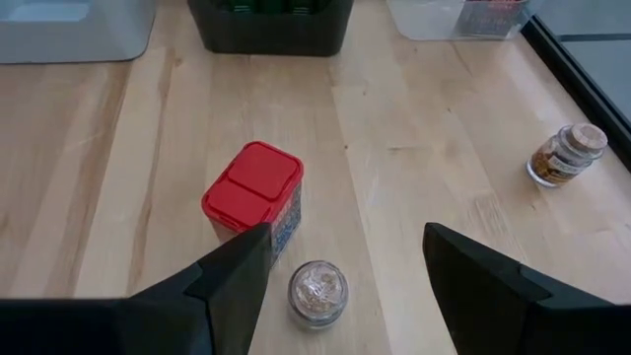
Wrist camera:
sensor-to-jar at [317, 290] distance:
7.8 inches
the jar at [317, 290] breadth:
1.5 inches
